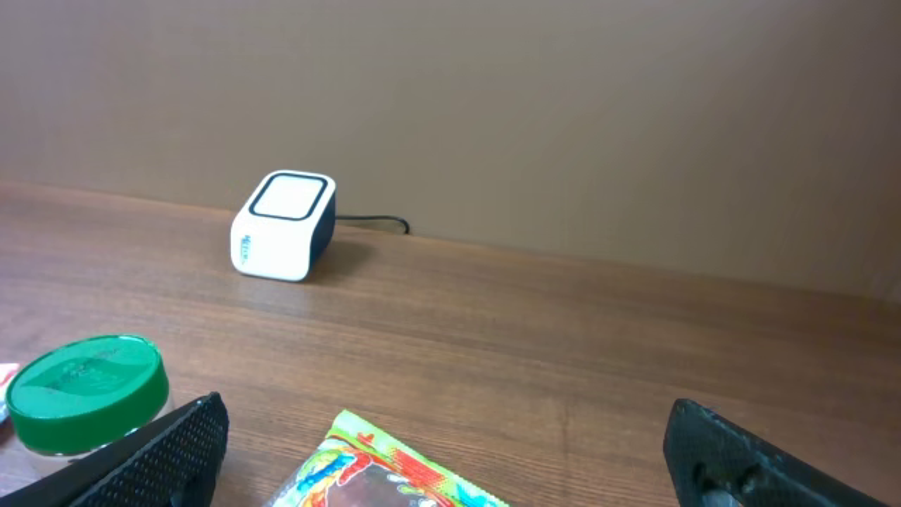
Would the gripper still be short of the colourful candy bag located at (363, 471) after advancing 8 in in the direction it points? Answer: nope
Hey, is the jar within 4.7 in of your fingertips right now? Answer: nope
If you want to line up with the colourful candy bag located at (363, 471), is it a left or a right move? Reply in plain English. Answer: Measured against the claw, the colourful candy bag located at (363, 471) lies left.
